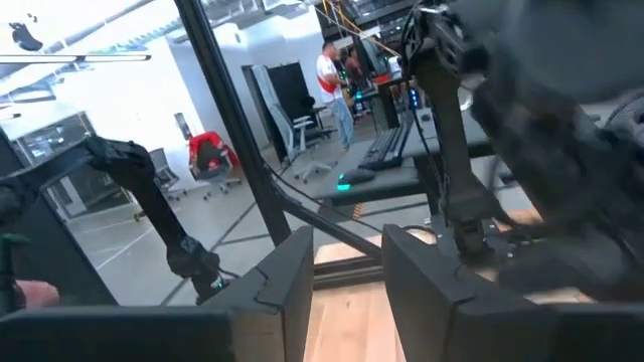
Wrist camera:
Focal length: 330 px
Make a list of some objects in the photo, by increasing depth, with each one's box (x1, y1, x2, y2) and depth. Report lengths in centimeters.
black desk: [312, 112, 492, 206], 95.4 cm
black computer mouse: [338, 169, 375, 185], 104.8 cm
black keyboard: [358, 124, 412, 171], 114.0 cm
computer monitor: [359, 38, 388, 76], 385.4 cm
gray office chair: [269, 104, 335, 183], 463.9 cm
black office chair: [300, 96, 330, 137], 494.8 cm
red jacket: [189, 132, 238, 168], 516.2 cm
gray office chair: [193, 141, 243, 201], 528.5 cm

